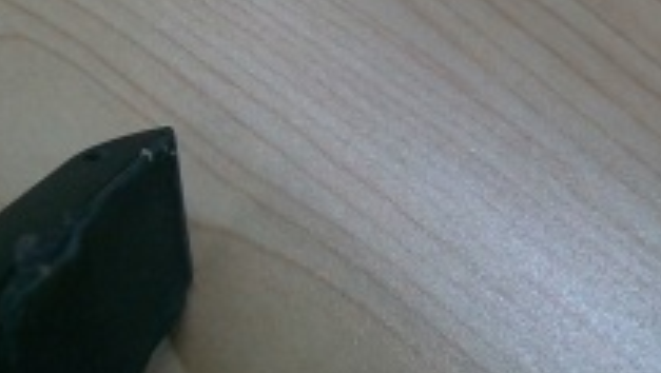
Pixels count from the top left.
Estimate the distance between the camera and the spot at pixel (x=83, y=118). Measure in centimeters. Close to 11.8 cm.
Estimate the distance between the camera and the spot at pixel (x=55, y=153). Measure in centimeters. Close to 11.7 cm.
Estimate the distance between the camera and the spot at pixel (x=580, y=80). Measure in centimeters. Close to 10.6 cm.
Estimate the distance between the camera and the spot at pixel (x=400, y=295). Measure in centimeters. Close to 9.9 cm.
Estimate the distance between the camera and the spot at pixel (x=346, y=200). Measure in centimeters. Close to 10.6 cm.
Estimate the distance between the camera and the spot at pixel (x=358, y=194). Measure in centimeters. Close to 10.6 cm.
